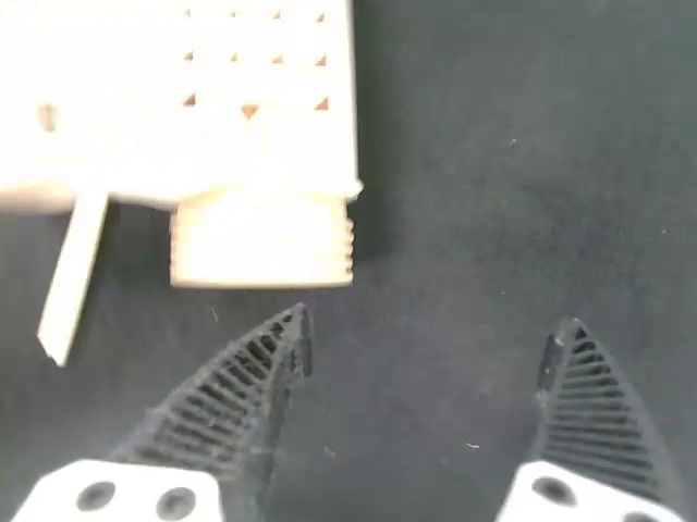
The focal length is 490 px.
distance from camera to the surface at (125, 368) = 24.1 cm
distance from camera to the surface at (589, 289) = 27.0 cm
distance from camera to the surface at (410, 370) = 26.0 cm
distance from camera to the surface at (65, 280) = 23.4 cm
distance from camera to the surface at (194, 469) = 8.3 cm
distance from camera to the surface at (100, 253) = 23.5 cm
